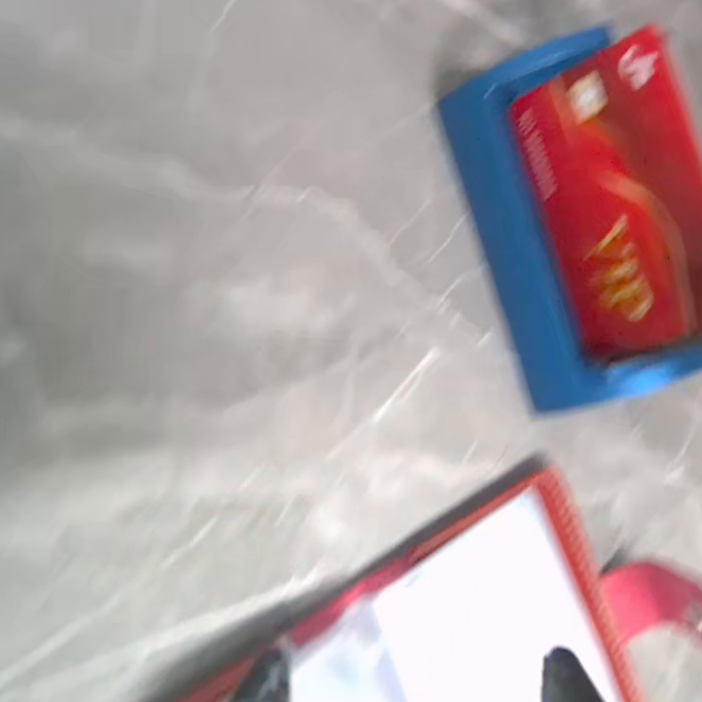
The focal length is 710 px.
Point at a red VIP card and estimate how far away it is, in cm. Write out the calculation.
Pixel: (654, 275)
Endpoints: (579, 65), (676, 345)
Size in pixels = sqrt((676 - 579)^2 + (345 - 65)^2) = 296 px
Real size: about 8.6 cm
Distance = focal length * real size / size in pixels = 710 * 8.6 / 296 = 20.6 cm
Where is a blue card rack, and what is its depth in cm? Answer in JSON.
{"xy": [570, 381], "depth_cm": 22.3}
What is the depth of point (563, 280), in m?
0.231
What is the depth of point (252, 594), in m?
0.186
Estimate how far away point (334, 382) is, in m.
0.207
